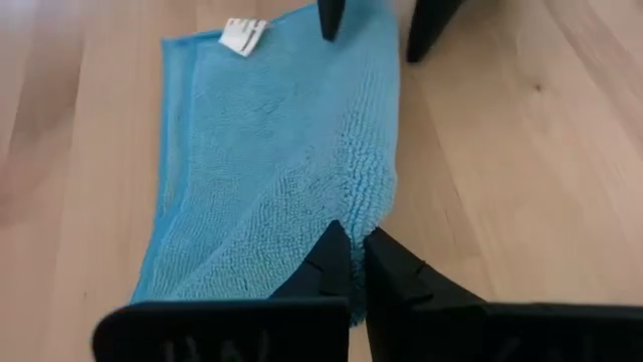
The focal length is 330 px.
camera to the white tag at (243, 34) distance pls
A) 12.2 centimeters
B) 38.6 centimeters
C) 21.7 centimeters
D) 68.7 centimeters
C)
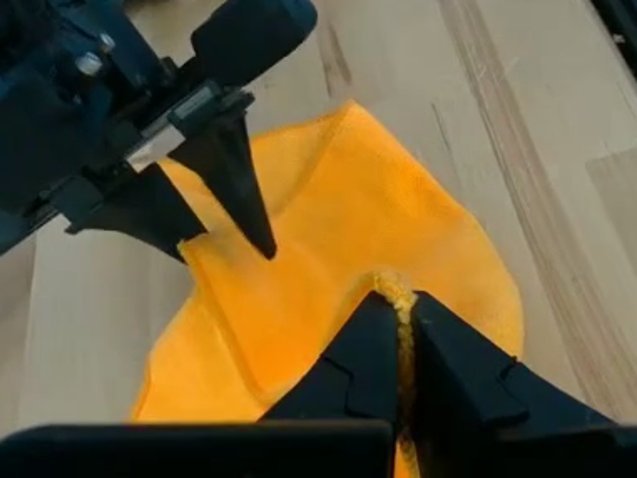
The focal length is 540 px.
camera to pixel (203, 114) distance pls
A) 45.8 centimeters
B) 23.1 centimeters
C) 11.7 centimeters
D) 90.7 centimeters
B)
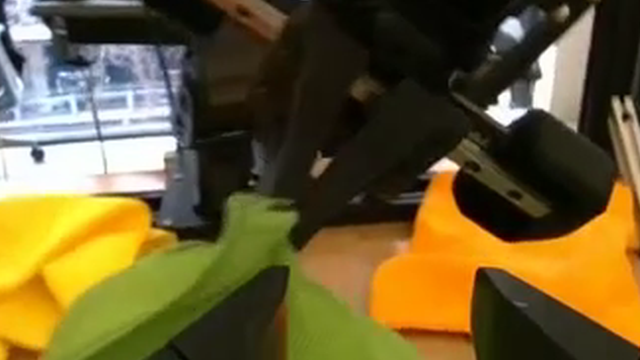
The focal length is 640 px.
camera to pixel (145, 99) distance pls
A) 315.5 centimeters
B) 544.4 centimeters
A)
